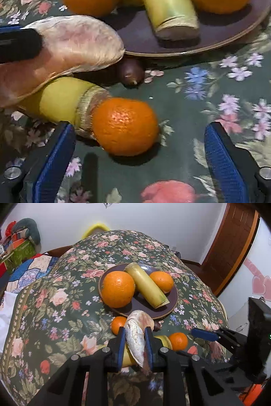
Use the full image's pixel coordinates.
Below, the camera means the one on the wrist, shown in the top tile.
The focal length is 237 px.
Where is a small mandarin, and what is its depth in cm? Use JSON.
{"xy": [125, 126], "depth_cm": 11.8}
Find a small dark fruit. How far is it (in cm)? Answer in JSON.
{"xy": [131, 72], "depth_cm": 17.0}
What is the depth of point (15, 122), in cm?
16.2
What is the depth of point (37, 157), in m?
0.08
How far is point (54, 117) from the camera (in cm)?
13.5
